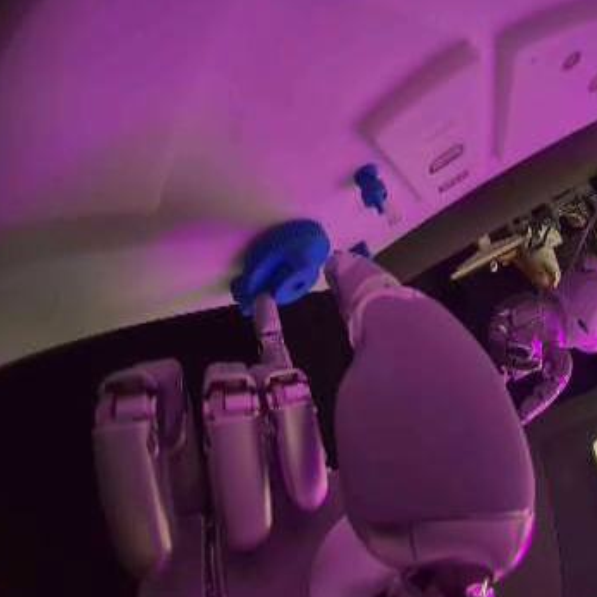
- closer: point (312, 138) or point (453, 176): Point (312, 138)
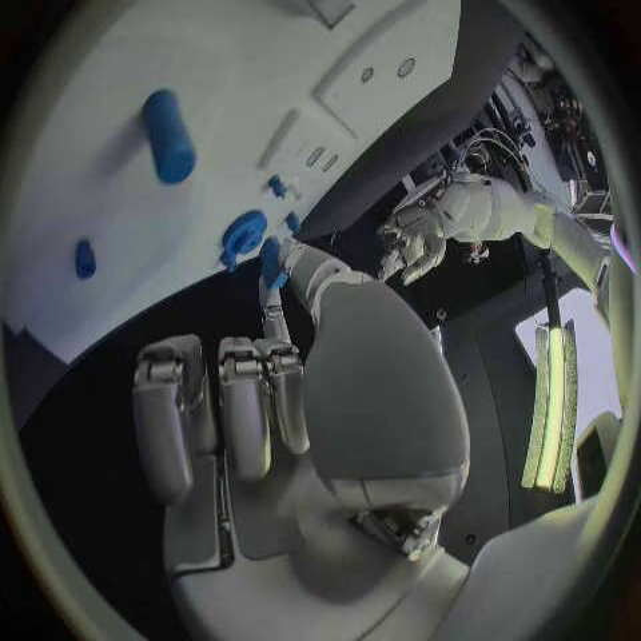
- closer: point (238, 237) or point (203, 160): Point (203, 160)
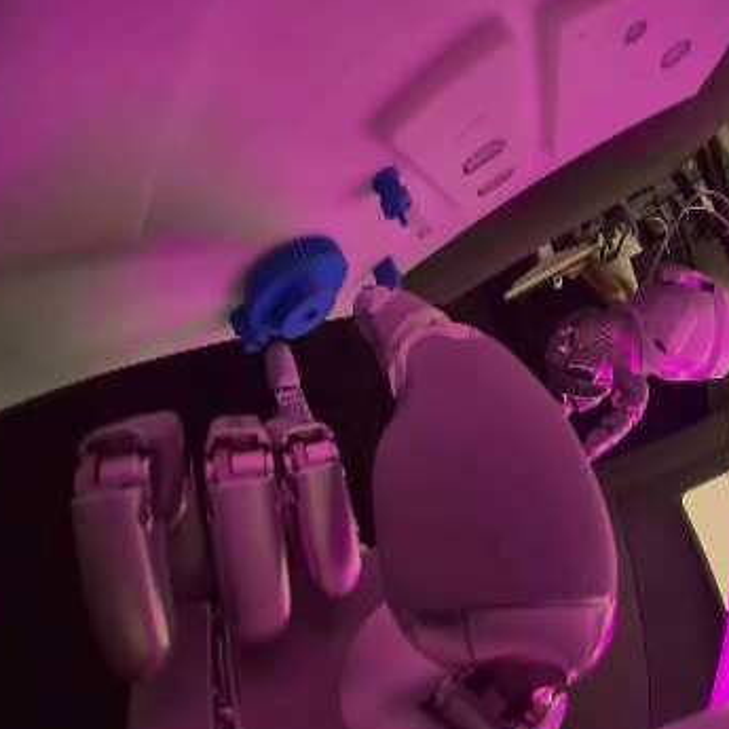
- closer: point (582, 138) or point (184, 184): Point (184, 184)
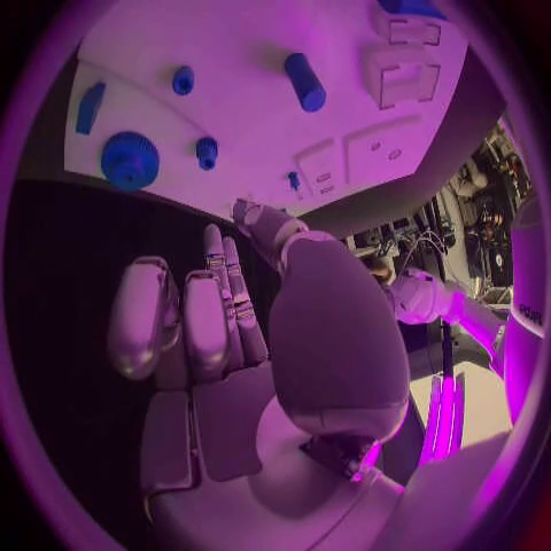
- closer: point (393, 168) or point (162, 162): Point (162, 162)
